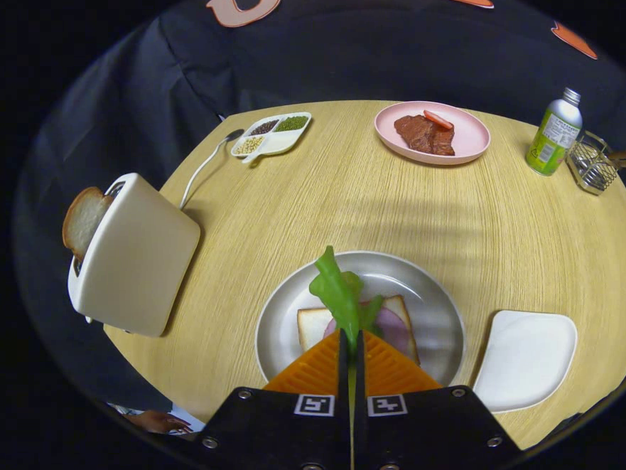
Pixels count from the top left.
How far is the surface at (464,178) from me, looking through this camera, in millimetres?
I'd say 276 mm.
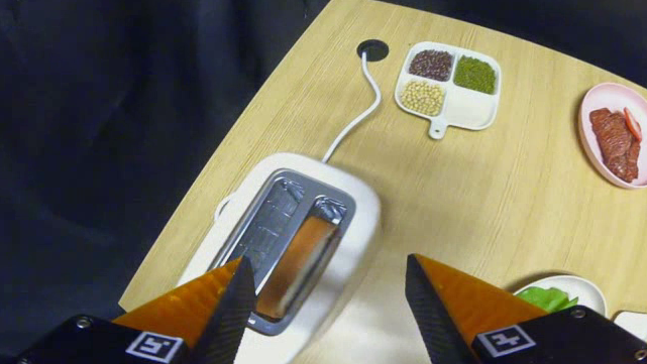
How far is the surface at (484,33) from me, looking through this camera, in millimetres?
I'd say 503 mm.
